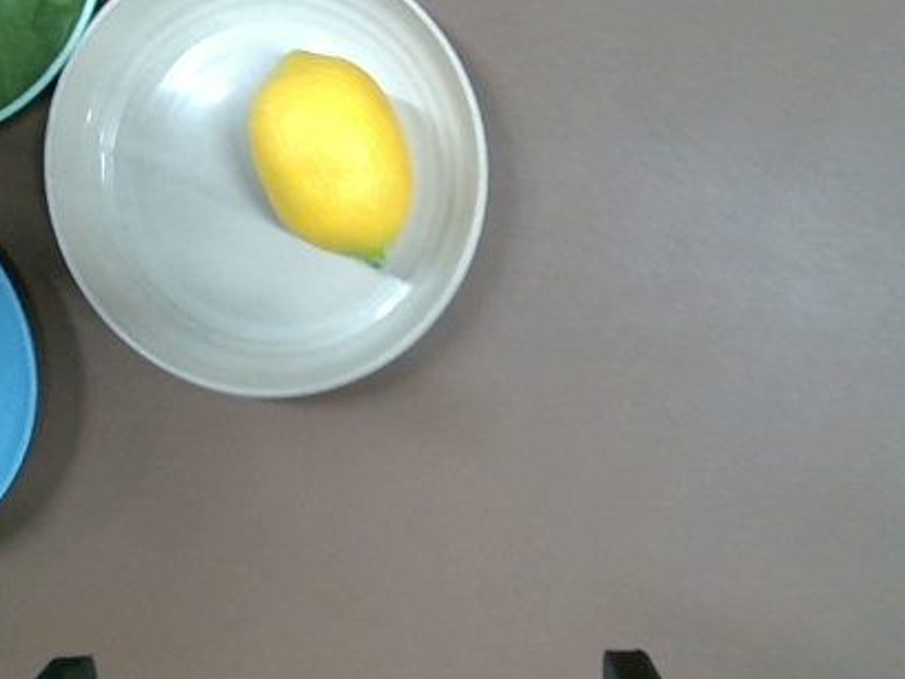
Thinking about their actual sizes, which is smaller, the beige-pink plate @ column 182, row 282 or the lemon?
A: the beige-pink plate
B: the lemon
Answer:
B: the lemon
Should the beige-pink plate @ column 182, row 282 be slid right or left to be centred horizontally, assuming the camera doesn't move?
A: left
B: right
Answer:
B: right
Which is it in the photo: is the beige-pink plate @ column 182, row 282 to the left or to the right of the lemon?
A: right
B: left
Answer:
B: left
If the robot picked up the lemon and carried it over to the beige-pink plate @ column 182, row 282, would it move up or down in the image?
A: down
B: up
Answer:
A: down
